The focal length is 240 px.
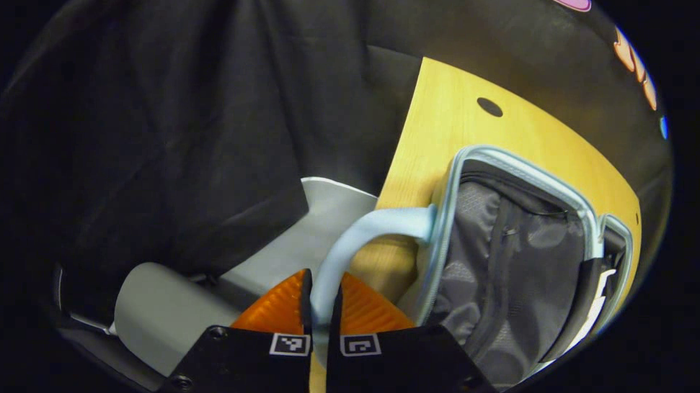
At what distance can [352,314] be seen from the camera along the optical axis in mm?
95

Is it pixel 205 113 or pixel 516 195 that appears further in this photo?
pixel 205 113

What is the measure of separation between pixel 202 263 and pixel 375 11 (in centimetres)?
90.4

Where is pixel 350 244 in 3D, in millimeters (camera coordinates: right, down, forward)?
(1, 33, 138)

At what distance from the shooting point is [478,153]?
176 mm

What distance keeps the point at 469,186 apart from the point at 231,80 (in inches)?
19.26

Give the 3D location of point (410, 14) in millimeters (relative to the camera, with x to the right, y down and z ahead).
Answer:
(137, -405, 308)

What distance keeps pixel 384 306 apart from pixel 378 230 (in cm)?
5.6

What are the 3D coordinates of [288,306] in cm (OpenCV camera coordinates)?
(-2.8, 6.1, 9.7)

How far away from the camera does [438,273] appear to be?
0.407ft

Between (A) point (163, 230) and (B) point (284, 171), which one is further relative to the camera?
(B) point (284, 171)

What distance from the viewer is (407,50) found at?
39.8cm

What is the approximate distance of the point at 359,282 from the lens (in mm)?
127

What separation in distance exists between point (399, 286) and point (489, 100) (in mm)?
409

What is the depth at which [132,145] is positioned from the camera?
10.81 inches

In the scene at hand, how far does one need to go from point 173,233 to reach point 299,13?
0.684 meters

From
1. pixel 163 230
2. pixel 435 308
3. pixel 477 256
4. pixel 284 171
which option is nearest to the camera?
pixel 435 308

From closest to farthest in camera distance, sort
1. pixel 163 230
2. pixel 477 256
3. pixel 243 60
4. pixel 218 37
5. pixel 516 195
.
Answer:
1. pixel 477 256
2. pixel 516 195
3. pixel 218 37
4. pixel 243 60
5. pixel 163 230

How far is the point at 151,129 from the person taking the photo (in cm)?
29.5

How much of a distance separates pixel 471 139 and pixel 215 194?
1.931 feet

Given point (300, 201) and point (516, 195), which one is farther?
point (300, 201)

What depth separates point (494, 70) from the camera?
1.172 ft

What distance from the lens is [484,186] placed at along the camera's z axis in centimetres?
19.4
